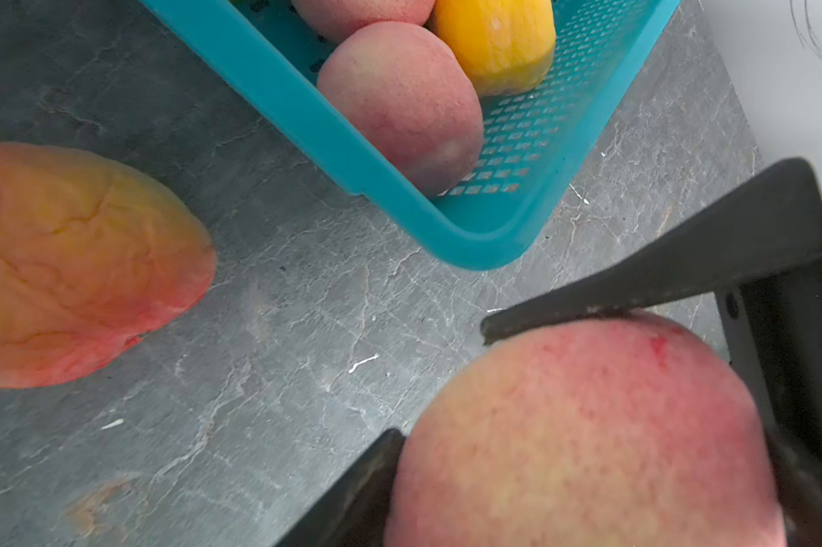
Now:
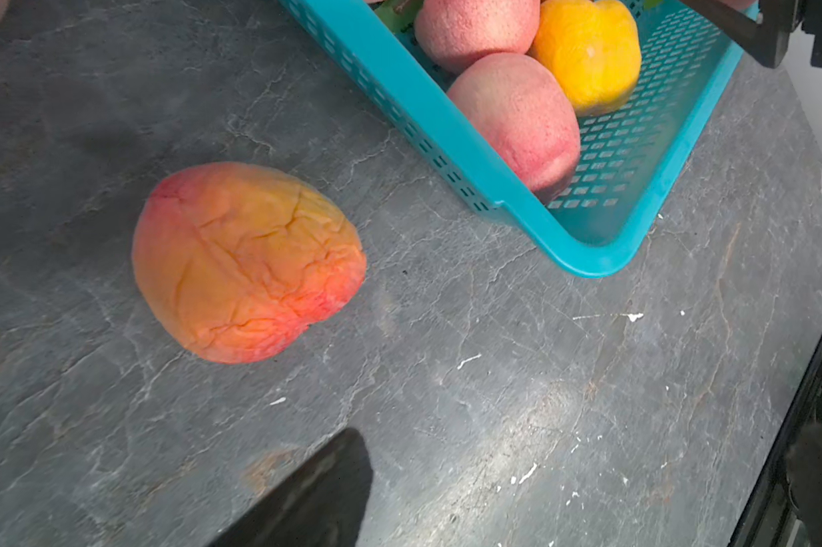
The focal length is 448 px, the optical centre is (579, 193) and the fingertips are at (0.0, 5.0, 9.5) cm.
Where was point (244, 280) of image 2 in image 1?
[21, 287]
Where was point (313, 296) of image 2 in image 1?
[128, 302]
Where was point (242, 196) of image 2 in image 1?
[21, 185]
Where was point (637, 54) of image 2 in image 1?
[551, 30]
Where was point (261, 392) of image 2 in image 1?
[89, 415]
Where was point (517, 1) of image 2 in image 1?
out of view
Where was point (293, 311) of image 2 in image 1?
[99, 322]
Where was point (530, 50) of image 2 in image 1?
[428, 21]
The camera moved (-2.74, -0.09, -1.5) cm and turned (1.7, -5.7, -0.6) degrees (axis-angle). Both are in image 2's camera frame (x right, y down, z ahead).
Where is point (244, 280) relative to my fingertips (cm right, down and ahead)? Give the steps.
Same point in image 1: (21, 287)
Lens distortion: small
Corrected for the turn = (21, 287) rotated by (-1.7, 5.7, 0.6) degrees = (119, 285)
Shift in x = 119 − 244 = -125 px
Pixels from centre = 119 − 579 = -460 px
Depth = (focal length × move right − pixels from centre × move ahead) ÷ shift = (448 × (-2.74) − (-460) × (-1.5)) ÷ (-125) = (-1227.52 − 690) ÷ (-125) = -1917.52 ÷ (-125) = 15.3 cm
Right of the camera ≈ -11.4 cm
Down from the camera ≈ 2.8 cm
Offset = (right, down, depth) − fingertips = (-11.4, 2.8, 15.3) − (0.0, 5.0, 9.5) = (-11.4, -2.2, 5.8) cm
Between the fingers? no
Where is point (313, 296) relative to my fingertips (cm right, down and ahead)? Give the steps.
Same point in image 1: (128, 302)
Lens distortion: small
Corrected for the turn = (128, 302) rotated by (-1.7, 5.7, 0.6) degrees = (206, 302)
Shift in x = 206 − 313 = -107 px
Pixels from centre = 206 − 579 = -373 px
Depth = (focal length × move right − pixels from centre × move ahead) ÷ shift = (448 × (-2.74) − (-373) × (-1.5)) ÷ (-107) = (-1227.52 − 559.5) ÷ (-107) = -1787.02 ÷ (-107) = 16.7 cm
Right of the camera ≈ -9.9 cm
Down from the camera ≈ 3.6 cm
Offset = (right, down, depth) − fingertips = (-9.9, 3.6, 16.7) − (0.0, 5.0, 9.5) = (-9.9, -1.4, 7.2) cm
Between the fingers? no
